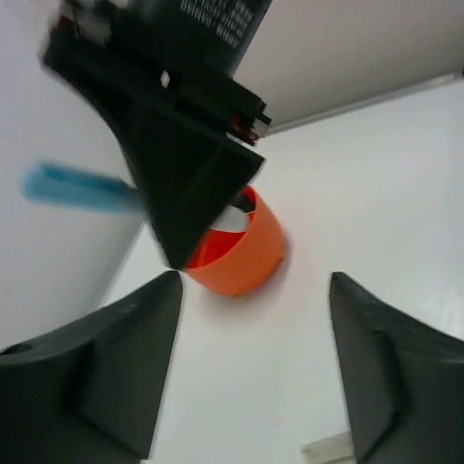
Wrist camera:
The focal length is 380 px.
(1) Does the held tube lie within pixel columns 0 to width / 2?
a. no b. yes
Solution: b.
(2) If this photo were printed on thin paper and viewed from the front, which side would the held tube be on, right or left?
a. right b. left
Solution: b.
